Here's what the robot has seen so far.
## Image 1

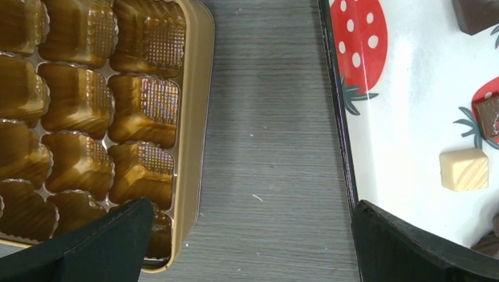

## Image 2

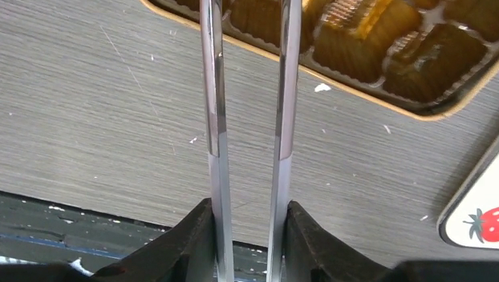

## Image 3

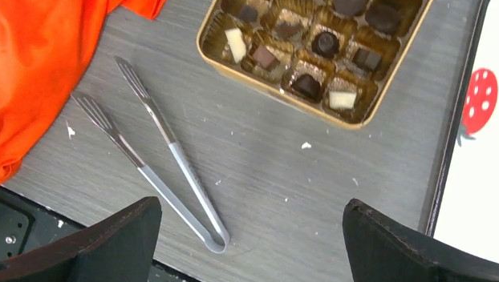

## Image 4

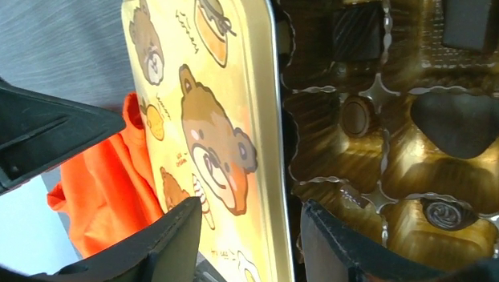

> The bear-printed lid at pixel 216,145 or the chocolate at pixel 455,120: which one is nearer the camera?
The chocolate.
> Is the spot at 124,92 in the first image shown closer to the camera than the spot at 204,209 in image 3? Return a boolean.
True
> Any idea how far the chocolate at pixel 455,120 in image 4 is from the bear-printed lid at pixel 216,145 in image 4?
108 millimeters.
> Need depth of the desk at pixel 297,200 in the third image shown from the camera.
378 millimeters.
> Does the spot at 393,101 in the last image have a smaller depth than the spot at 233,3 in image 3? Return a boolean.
True
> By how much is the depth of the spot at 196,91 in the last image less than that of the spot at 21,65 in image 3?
181 millimeters.
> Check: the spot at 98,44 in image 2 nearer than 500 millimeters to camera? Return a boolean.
True
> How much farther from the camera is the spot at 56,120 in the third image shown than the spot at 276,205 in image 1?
151 millimeters.
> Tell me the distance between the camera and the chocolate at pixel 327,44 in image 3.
351 millimeters.
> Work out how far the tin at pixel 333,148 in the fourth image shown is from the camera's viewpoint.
180 millimeters.
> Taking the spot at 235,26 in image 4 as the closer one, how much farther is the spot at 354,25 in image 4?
29 millimeters.
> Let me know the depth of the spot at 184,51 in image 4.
177 millimeters.
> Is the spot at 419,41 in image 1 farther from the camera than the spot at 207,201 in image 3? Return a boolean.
False
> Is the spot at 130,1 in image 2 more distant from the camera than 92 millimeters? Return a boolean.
True
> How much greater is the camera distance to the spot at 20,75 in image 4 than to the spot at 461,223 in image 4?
295 millimeters.
